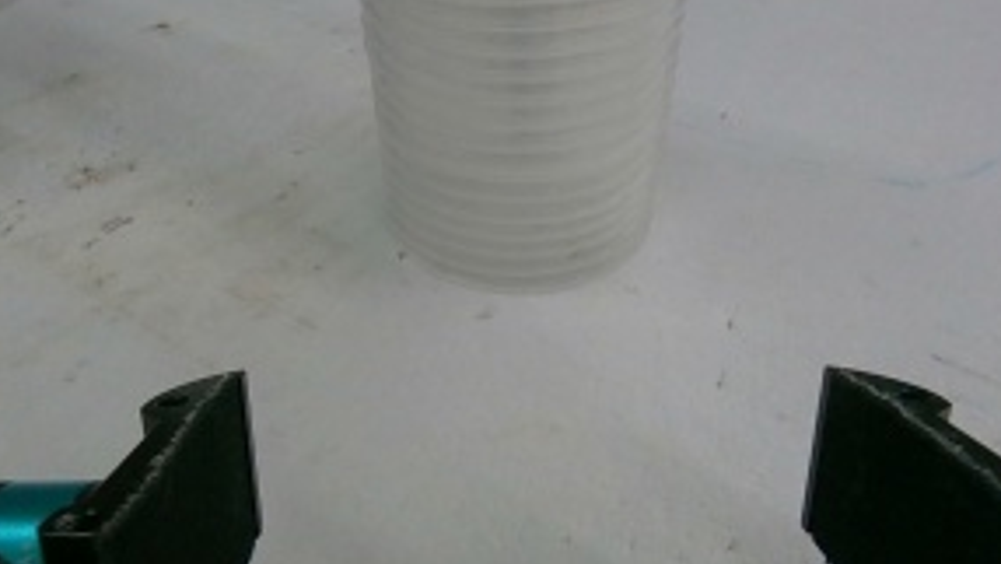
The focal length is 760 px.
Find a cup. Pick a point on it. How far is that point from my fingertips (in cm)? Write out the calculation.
Where the fingertips would meet: pixel (511, 425), depth ~ 11.2 cm
Cup: pixel (519, 47), depth ~ 14.3 cm
Ahead = object depth - fingertip depth = 14.3 - 11.2 = 3.1 cm
Right of the fingertips ~ 0.4 cm
Down from the fingertips ~ -6.9 cm
Distance = sqrt(ahead**2 + right**2 + down**2) = sqrt(3.1**2 + 0.4**2 + (-6.9)**2) = 7.6 cm
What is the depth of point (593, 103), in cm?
15.4
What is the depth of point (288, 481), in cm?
14.7
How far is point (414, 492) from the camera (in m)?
0.145
